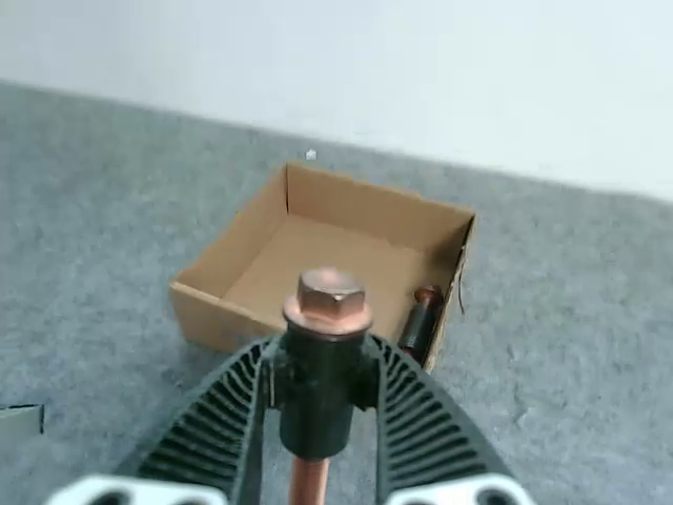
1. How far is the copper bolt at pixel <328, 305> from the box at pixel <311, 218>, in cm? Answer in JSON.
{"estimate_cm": 30.1}
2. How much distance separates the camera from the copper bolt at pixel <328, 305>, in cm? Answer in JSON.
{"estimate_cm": 9.9}
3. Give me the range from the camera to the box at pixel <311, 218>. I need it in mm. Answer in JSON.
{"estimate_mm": 396}
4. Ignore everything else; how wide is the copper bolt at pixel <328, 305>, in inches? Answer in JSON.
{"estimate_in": 0.7}
